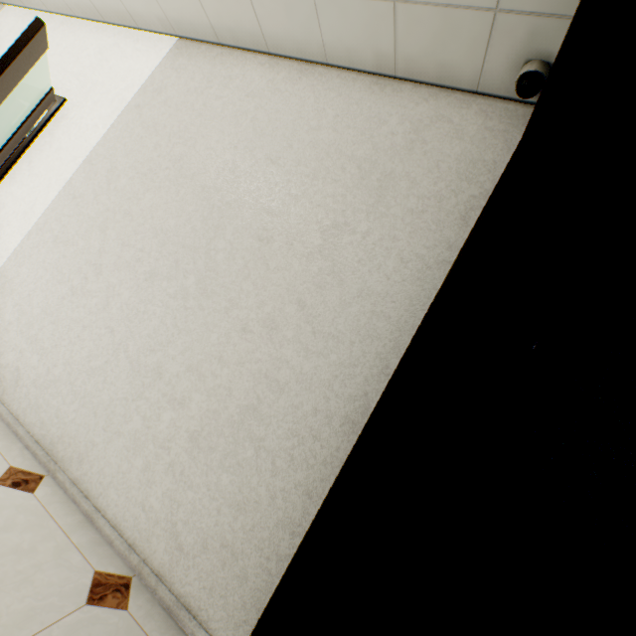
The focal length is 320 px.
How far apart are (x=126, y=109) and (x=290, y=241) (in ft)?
6.57

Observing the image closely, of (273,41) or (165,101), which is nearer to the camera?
(273,41)

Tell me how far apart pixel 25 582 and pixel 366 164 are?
241 cm

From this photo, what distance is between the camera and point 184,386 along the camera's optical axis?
1704 millimetres

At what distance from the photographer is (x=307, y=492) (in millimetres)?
1403

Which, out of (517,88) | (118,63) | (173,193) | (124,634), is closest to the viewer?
(124,634)

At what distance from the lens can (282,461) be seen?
4.81 ft

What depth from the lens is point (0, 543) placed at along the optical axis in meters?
1.27

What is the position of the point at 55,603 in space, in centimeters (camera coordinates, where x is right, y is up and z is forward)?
(-97, -106, 118)

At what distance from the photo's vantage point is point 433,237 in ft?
5.28

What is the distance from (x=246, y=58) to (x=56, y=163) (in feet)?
5.73

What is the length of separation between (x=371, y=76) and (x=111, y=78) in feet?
7.54

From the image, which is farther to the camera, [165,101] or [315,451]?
[165,101]

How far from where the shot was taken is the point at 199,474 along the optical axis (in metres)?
1.54

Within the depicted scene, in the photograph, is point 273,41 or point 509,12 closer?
point 509,12

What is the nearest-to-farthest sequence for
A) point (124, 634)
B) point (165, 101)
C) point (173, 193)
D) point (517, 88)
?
point (124, 634)
point (517, 88)
point (173, 193)
point (165, 101)

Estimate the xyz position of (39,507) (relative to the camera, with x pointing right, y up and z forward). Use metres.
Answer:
(-1.32, -0.90, 1.51)

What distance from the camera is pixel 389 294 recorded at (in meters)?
1.58

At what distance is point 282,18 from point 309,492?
2739 millimetres

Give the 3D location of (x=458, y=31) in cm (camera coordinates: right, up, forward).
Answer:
(69, 142, 157)

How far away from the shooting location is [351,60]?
2.02m

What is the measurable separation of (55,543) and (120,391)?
2.30 feet

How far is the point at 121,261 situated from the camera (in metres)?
2.08
